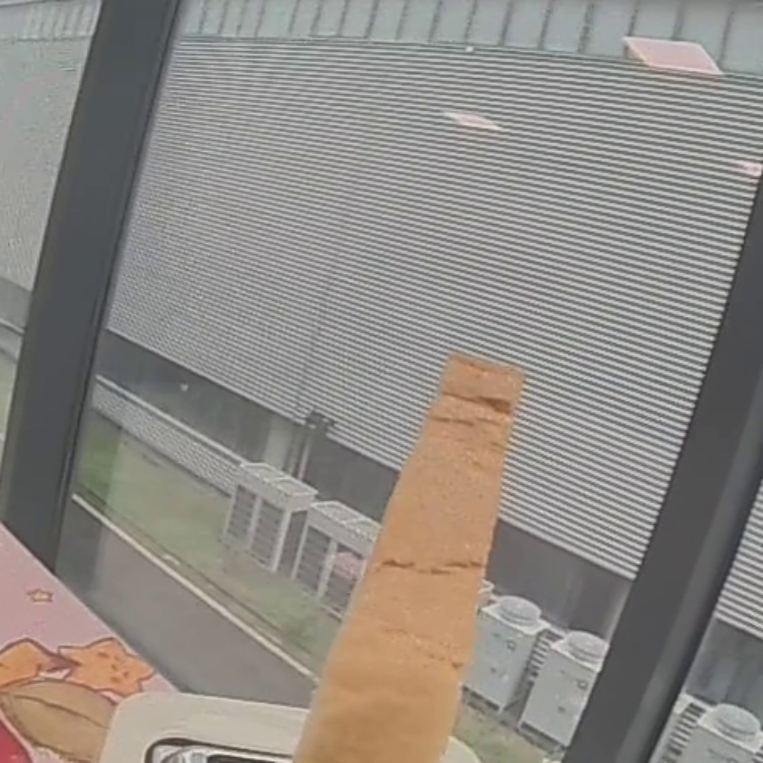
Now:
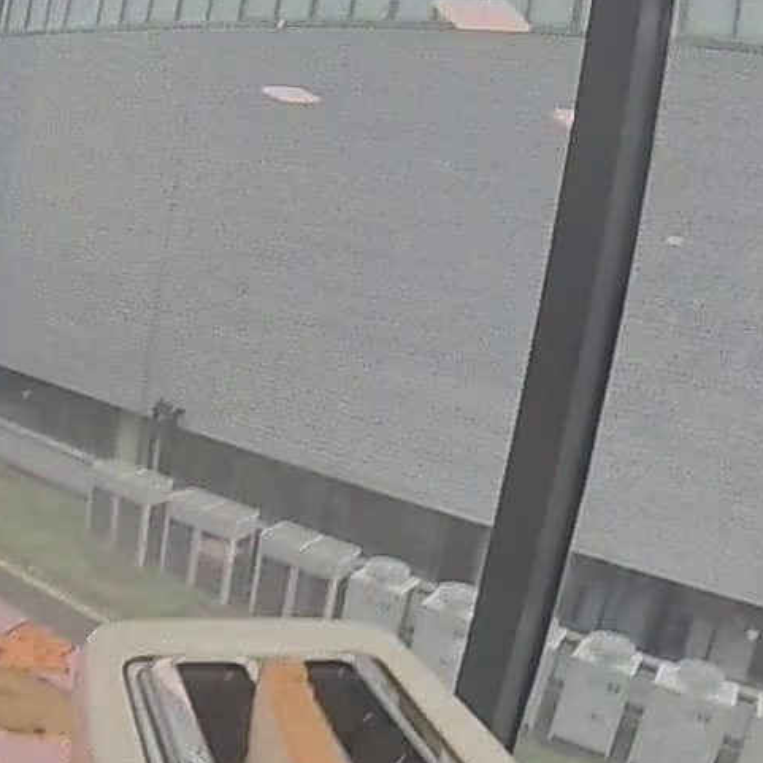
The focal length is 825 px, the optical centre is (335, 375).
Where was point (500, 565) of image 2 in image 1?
[635, 622]
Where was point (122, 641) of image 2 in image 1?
[157, 717]
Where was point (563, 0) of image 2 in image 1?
[758, 48]
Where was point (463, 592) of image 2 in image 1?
[593, 643]
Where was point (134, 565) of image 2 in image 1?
[267, 568]
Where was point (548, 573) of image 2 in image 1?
[686, 637]
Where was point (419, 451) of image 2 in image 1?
[567, 492]
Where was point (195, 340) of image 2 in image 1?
[342, 361]
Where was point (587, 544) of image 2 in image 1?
[730, 613]
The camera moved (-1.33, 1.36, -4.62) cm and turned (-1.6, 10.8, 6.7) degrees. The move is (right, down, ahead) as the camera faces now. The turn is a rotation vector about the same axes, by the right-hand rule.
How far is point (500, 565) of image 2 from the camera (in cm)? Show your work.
In image 1: (635, 622)
Lens distortion: too large to triangulate
Depth ~ 108.6 cm
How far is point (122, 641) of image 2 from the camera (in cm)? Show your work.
In image 1: (157, 717)
Lens distortion: too large to triangulate
Depth ~ 29.0 cm
